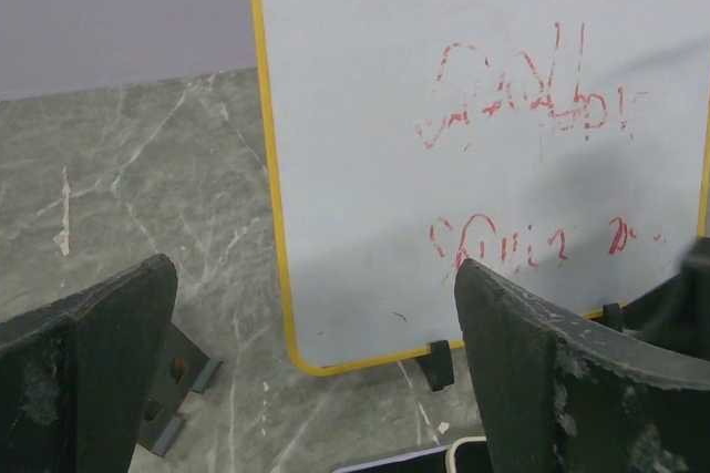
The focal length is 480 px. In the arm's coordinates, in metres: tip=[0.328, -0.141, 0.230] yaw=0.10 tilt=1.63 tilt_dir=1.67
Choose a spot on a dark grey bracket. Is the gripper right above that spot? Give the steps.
Dark grey bracket: at (179, 379)
Spot straight below the gripper: (289, 462)
Offset right in the image: about -0.077 m
Offset up in the image: about 0.044 m
Image right, in the arm's axes = (cos(yaw), sin(yaw)) = (cos(0.10), sin(0.10)) = (0.995, 0.100)
Image up, in the arm's axes = (-sin(yaw), cos(yaw)) = (-0.100, 0.995)
Move = offset right * image right + offset up * image up = -0.077 * (0.995, 0.100) + 0.044 * (-0.100, 0.995) = (-0.081, 0.036) m
Goal = tip + move = (0.328, -0.141) + (-0.081, 0.036) = (0.247, -0.105) m
Distance to move = sqrt((-0.081)^2 + 0.036^2) = 0.089 m
Lined up (within 0.02 m)? 0.089 >= 0.02, so no
